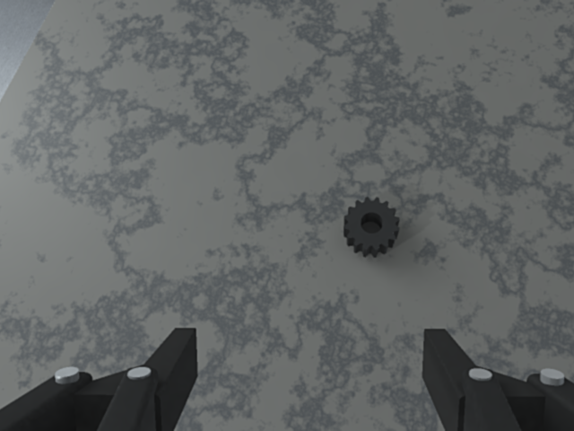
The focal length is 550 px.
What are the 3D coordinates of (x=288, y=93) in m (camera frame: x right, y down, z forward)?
(0.001, -0.082, 0.370)

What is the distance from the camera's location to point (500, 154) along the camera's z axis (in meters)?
0.340

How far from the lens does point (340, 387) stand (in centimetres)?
30.4

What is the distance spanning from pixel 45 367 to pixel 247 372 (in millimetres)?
118

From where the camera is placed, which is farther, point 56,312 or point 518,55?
point 518,55

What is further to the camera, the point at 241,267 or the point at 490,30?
the point at 490,30

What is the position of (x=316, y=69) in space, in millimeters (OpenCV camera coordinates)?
(20, -100, 374)

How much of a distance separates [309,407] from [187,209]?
0.140 metres

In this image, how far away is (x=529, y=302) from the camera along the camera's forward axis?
30.9cm

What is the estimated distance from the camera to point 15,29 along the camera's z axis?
1.336m

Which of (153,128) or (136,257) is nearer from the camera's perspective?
(136,257)

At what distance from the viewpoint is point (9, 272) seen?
0.346 meters

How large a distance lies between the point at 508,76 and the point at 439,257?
135 mm

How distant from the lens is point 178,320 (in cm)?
32.6

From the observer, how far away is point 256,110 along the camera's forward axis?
0.368m

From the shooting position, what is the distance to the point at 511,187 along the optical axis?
0.333m

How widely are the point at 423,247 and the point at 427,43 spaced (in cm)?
14.6
